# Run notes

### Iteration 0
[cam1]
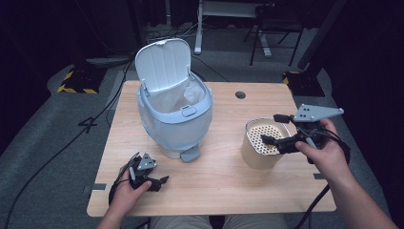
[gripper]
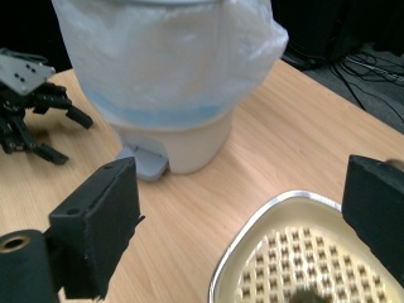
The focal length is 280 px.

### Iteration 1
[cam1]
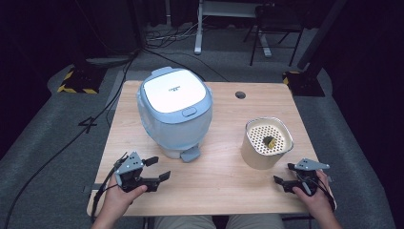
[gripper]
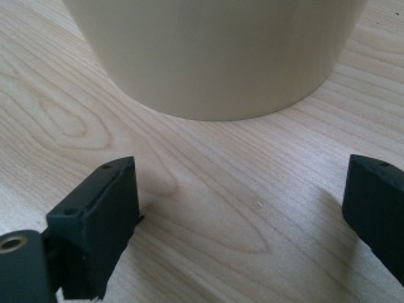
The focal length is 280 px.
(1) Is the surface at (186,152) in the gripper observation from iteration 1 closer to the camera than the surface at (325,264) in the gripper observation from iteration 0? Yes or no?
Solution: yes
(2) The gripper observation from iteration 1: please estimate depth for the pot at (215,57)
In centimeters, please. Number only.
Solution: 9.1
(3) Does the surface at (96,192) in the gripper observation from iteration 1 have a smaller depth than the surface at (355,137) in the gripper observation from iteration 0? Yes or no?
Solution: yes
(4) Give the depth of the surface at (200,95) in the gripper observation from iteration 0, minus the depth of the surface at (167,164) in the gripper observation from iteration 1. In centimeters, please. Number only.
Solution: 16.7
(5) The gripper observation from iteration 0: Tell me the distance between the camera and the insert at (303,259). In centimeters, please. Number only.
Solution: 21.9
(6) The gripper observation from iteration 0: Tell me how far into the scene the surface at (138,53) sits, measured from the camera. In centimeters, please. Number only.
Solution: 23.8
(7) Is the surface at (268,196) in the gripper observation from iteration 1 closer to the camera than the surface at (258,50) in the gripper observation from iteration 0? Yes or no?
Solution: yes
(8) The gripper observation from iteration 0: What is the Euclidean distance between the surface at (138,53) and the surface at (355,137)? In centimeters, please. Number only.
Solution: 39.7
